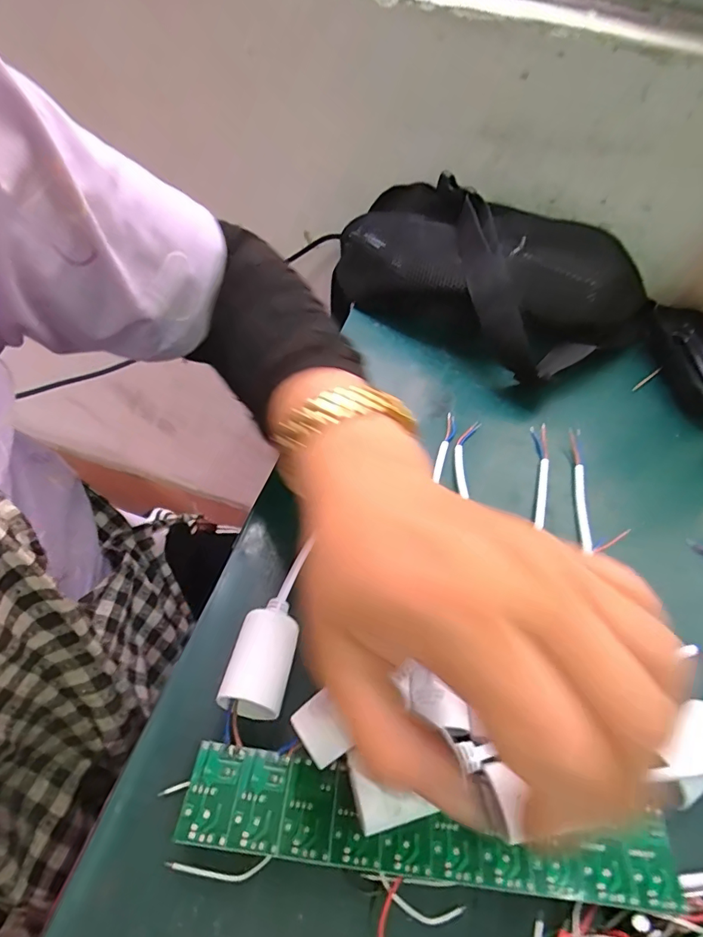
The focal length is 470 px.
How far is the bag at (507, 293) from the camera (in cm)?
40.1
